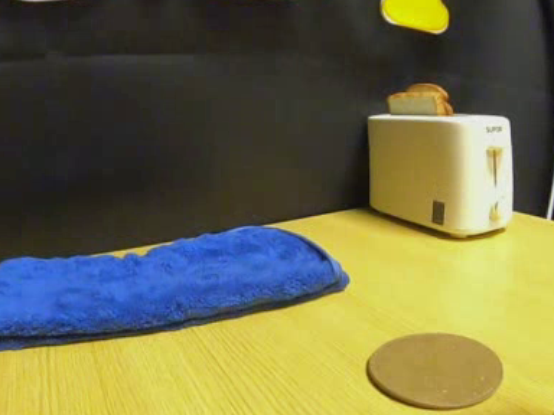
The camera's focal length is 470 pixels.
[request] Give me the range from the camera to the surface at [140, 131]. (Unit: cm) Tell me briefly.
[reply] It's 48.3 cm away.
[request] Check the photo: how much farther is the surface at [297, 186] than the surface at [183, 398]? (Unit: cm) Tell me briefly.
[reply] 36.4 cm behind.
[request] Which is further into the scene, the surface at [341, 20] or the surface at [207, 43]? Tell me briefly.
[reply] The more distant is the surface at [341, 20].
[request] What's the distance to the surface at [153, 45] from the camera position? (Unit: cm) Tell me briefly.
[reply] Depth: 45.8 cm.
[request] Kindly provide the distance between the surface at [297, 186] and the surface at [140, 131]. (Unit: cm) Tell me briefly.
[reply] That's roughly 22.9 cm.
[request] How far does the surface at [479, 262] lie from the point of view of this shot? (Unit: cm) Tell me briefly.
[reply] Close to 49.6 cm.
